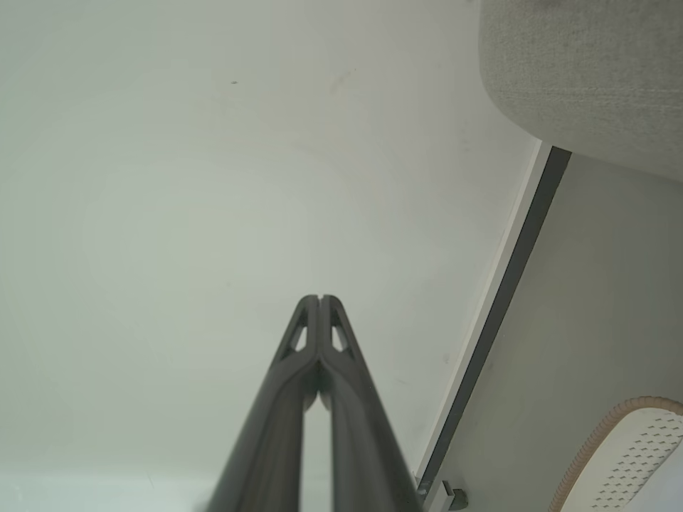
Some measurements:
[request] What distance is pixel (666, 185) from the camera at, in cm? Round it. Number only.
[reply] 49
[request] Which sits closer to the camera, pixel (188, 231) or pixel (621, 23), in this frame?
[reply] pixel (621, 23)
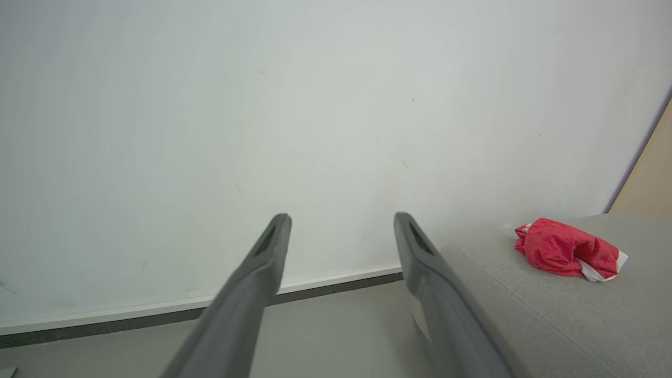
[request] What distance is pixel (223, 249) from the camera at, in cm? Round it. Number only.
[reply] 63
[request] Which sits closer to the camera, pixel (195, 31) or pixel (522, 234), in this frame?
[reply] pixel (195, 31)
